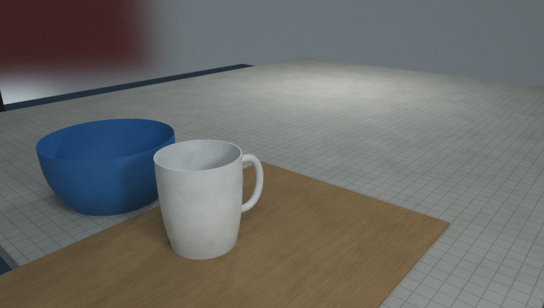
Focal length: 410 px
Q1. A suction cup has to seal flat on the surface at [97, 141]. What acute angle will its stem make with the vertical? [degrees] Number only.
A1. 82

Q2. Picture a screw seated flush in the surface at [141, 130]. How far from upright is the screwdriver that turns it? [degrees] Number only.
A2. 87

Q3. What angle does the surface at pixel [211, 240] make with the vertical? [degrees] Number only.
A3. 9

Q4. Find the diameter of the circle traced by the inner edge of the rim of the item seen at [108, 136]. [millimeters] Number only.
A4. 184

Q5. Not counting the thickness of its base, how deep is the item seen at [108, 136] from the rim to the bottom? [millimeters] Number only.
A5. 89

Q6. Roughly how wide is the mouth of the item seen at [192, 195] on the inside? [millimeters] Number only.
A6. 96

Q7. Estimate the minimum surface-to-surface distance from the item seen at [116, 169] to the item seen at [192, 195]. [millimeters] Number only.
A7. 57

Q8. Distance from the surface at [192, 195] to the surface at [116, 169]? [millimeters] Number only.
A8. 147

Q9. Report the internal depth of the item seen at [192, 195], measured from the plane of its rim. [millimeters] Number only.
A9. 112

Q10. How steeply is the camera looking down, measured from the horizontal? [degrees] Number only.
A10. 21

